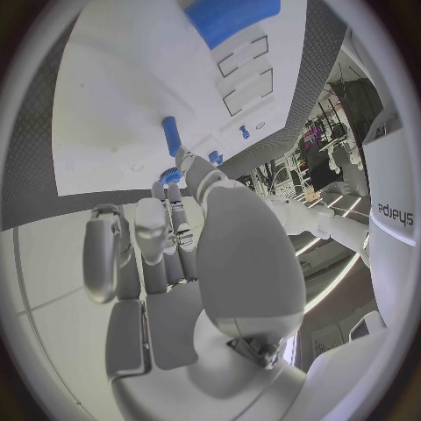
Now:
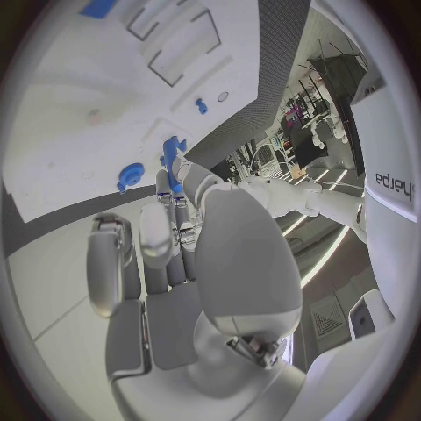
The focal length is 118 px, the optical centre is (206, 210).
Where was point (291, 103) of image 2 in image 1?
[310, 124]
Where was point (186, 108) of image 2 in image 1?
[231, 131]
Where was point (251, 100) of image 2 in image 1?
[279, 128]
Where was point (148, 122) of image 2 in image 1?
[201, 136]
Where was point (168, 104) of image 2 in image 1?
[220, 126]
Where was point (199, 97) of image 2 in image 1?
[243, 124]
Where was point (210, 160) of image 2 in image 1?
[233, 173]
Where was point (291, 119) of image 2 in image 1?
[309, 141]
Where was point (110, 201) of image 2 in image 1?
[143, 196]
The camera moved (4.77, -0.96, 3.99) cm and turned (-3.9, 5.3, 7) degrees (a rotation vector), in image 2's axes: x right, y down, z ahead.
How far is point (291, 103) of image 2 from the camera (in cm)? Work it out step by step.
In image 1: (310, 124)
Lens distortion: too large to triangulate
Estimated depth ≈ 149.5 cm
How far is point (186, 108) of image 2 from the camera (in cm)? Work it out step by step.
In image 1: (231, 131)
Lens distortion: too large to triangulate
Estimated depth ≈ 16.7 cm
